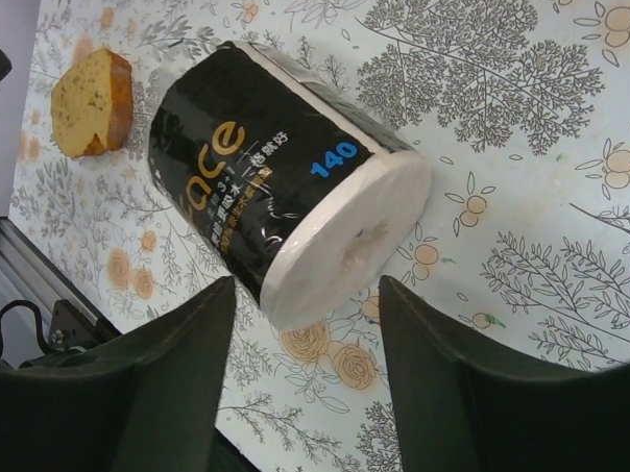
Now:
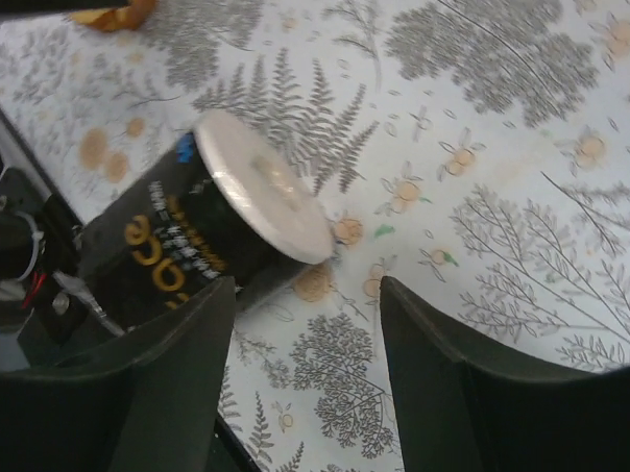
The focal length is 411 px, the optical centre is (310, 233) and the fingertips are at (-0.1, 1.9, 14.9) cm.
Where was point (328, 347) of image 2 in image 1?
[392, 435]
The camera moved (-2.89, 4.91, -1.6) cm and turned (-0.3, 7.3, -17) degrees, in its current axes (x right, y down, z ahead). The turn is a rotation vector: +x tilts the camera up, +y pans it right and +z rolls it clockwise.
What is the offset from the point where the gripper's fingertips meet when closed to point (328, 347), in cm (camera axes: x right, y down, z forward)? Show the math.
In image 1: (392, 435)
Lens distortion: small
Corrected for the turn = (392, 435) rotated by (0.3, -7.3, 17) degrees = (278, 438)
Parallax in y = 438 - 347 = 91 px
Pixels from centre = 438 - 233 = 205 px
Depth = (focal length · move down - pixels from centre · move ahead) / parallax = (411 · 4.91 - 205 · (-1.6)) / 91 = (2018.01 - (-328)) / 91 = 2346.01 / 91 = 25.8 cm
Right of the camera = (x - centre x) · depth / focal length = (328 - 310) · 25.8 / 411 = 1.1 cm
Down from the camera = (y - centre y) · depth / focal length = (347 - 233) · 25.8 / 411 = 7.2 cm
From the fingertips = (right, down, depth) - fingertips = (1.1, 7.2, 25.8) - (-0.1, 1.9, 14.9) = (1.2, 5.3, 10.9) cm
Between the fingers? no
